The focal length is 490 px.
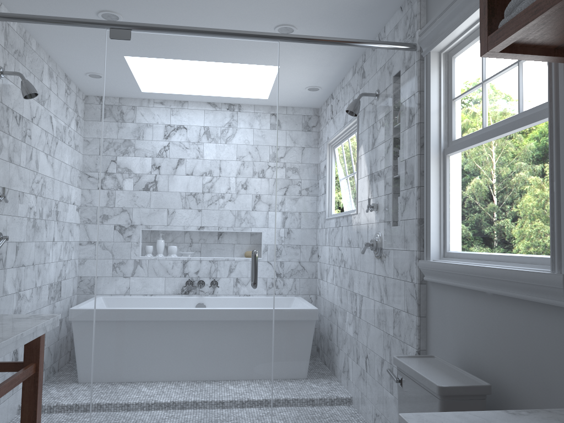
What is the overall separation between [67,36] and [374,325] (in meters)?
5.28

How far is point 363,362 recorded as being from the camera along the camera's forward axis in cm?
515

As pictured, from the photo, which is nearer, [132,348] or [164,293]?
[132,348]

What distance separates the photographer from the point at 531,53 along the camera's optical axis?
1.28 metres

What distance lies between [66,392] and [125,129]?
3694mm

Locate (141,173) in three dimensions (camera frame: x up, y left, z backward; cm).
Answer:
(52, 194, -675)

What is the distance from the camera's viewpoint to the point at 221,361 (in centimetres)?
520

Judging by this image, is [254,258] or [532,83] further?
[532,83]

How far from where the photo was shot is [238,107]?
24.5 ft

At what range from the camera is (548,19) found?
1.07 m

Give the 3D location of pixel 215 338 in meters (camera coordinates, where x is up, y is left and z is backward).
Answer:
(-1.37, 0.71, -5.25)

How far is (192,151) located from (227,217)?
3.78ft

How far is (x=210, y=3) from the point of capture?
277 cm

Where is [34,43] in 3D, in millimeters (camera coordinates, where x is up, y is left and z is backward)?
(2197, 3225, -6378)

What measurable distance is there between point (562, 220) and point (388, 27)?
1908 mm

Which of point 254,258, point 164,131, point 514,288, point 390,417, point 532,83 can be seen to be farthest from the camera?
point 532,83

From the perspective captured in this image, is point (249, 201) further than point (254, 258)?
Yes

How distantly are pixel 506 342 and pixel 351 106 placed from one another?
16.1 ft

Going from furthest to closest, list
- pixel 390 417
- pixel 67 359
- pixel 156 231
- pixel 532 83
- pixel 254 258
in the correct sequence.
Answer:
pixel 532 83 > pixel 156 231 > pixel 67 359 > pixel 390 417 > pixel 254 258

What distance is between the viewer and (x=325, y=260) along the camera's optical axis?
6.47 m

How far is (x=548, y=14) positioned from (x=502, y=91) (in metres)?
13.6

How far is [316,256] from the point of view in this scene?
6.74 meters

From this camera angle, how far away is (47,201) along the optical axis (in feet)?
18.9
